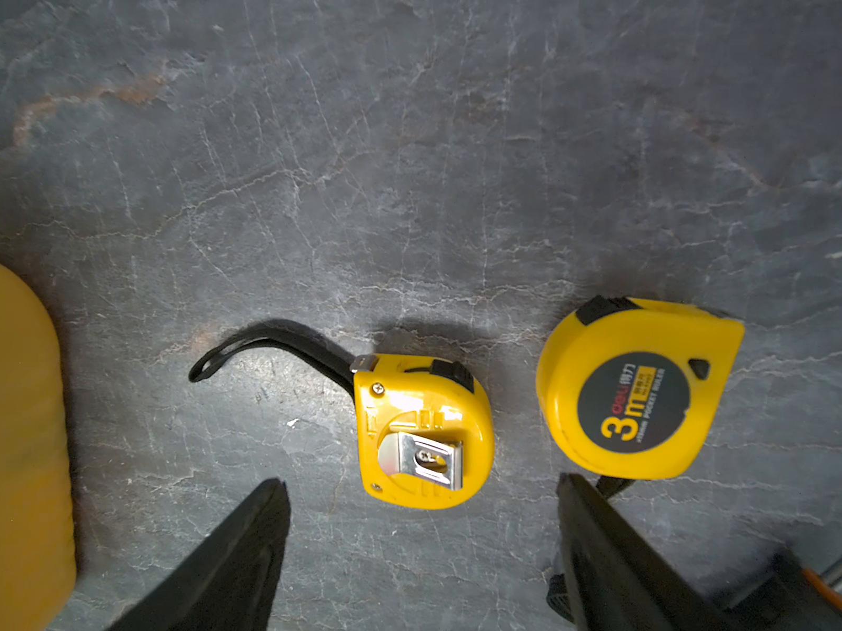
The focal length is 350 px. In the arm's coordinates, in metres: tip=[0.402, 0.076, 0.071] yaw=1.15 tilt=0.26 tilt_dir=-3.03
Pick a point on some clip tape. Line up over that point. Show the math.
Clip tape: pixel (422, 436)
Spot straight below the gripper: (437, 424)
Gap right in the picture: about -0.006 m
Gap up in the picture: about -0.005 m
Picture right, in the arm's axes = (cos(yaw), sin(yaw)) = (cos(1.15), sin(1.15)) = (0.408, 0.913)
Picture up, in the arm's axes = (-sin(yaw), cos(yaw)) = (-0.913, 0.408)
Move = gap right * picture right + gap up * picture up = -0.006 * (0.408, 0.913) + (-0.005) * (-0.913, 0.408) = (0.002, -0.008) m
Goal = tip + move = (0.402, 0.076) + (0.002, -0.008) = (0.404, 0.068) m
Length of the move = sqrt(0.002^2 + (-0.008)^2) = 0.008 m
Lined up before moving (within 0.02 m)? 0.008 < 0.02, so yes
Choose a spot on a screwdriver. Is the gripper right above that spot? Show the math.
Screwdriver: pixel (796, 596)
Spot straight below the gripper: (437, 424)
Gap right in the picture: about 0.141 m
Gap up in the picture: about -0.062 m
Picture right, in the arm's axes = (cos(yaw), sin(yaw)) = (cos(1.15), sin(1.15)) = (0.408, 0.913)
Picture up, in the arm's axes = (-sin(yaw), cos(yaw)) = (-0.913, 0.408)
Move = gap right * picture right + gap up * picture up = 0.141 * (0.408, 0.913) + (-0.062) * (-0.913, 0.408) = (0.114, 0.103) m
Goal = tip + move = (0.402, 0.076) + (0.114, 0.103) = (0.516, 0.179) m
Length of the move = sqrt(0.114^2 + 0.103^2) = 0.154 m
Lined up (within 0.02 m)? 0.154 >= 0.02, so no
